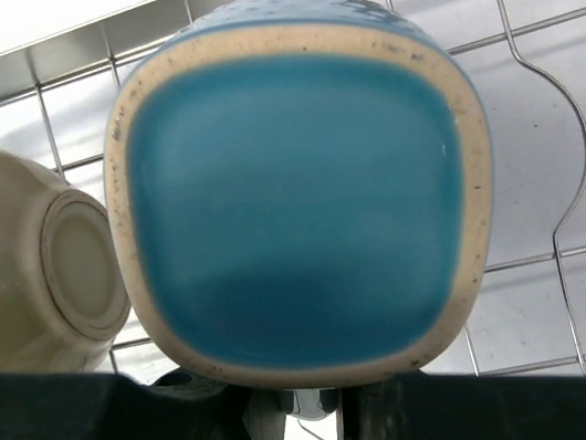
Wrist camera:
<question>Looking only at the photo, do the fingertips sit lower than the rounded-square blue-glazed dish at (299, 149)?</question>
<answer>Yes</answer>
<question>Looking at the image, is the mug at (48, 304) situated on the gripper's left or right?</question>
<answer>Left</answer>
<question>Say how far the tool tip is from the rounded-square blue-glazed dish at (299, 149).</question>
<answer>9.0 cm</answer>
